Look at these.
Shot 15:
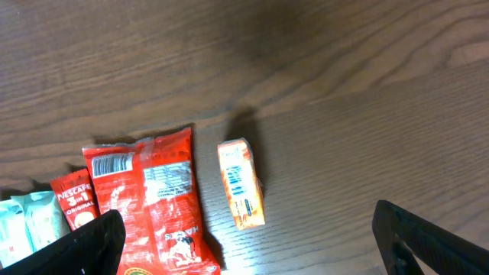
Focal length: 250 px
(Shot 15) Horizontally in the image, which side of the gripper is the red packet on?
left

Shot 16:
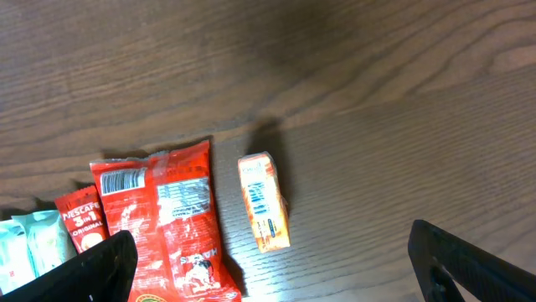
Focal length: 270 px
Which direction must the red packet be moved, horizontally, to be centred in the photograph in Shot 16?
right

